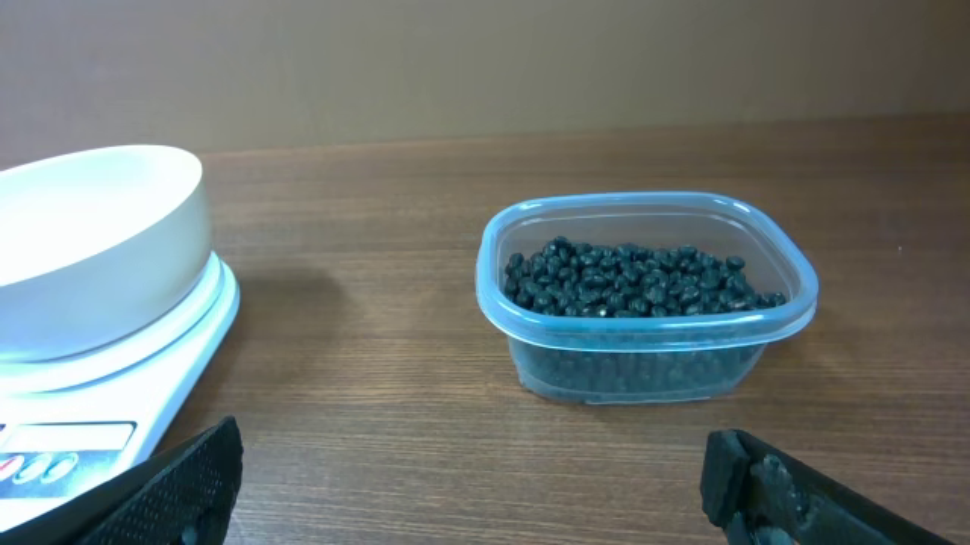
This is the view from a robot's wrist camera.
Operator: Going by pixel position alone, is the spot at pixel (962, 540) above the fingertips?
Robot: No.
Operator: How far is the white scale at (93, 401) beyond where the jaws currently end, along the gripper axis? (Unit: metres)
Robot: About 0.136 metres.
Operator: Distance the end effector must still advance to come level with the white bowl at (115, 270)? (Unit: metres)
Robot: Roughly 0.149 metres ahead of the tips.
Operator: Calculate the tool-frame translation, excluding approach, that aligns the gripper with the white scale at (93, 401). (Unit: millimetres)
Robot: It's 209 millimetres left and 102 millimetres down in the gripper's frame.
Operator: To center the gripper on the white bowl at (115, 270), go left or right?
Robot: It's left for the white bowl at (115, 270).
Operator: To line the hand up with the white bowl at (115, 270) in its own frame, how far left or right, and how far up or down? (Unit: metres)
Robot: To line the gripper up with the white bowl at (115, 270) in its own frame, it should move 0.183 metres left and 0.030 metres down.
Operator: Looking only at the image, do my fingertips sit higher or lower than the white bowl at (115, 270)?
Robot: The fingertips are lower in the image.
